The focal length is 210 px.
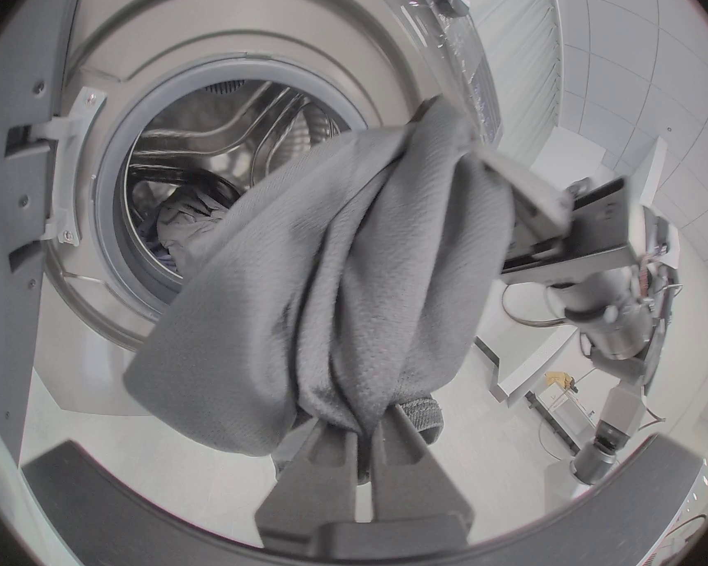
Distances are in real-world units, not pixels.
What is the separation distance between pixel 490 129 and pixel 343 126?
0.892 feet

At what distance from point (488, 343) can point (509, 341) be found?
0.256m

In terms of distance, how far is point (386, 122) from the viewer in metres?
0.200

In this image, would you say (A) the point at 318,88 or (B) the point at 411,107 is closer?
(A) the point at 318,88

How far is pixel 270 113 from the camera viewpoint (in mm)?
338

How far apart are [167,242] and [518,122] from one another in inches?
84.97

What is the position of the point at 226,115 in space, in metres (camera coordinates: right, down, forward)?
(-0.244, -0.311, 0.296)

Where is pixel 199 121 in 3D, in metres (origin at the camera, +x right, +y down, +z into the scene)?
(-0.289, -0.295, 0.277)

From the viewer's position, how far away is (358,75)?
14.9 centimetres

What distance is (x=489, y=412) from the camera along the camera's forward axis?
1.198 m

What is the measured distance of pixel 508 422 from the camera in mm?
1211

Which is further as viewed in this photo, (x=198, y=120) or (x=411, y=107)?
(x=198, y=120)

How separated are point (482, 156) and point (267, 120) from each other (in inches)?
17.14

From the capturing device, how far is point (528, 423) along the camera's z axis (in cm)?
138.1

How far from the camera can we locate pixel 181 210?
0.280 meters

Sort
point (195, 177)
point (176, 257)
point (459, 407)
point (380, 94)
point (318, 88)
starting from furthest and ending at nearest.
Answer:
point (459, 407) > point (195, 177) > point (176, 257) > point (380, 94) > point (318, 88)

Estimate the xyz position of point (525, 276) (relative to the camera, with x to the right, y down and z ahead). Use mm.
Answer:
(118, -3, 121)

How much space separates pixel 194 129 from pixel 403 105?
0.374 metres

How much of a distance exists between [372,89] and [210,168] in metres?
0.352

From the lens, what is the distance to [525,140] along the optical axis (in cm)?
135.1

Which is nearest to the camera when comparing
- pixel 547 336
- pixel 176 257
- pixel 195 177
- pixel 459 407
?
pixel 176 257

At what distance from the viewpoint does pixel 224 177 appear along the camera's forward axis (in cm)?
36.9

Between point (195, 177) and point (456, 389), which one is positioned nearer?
point (195, 177)
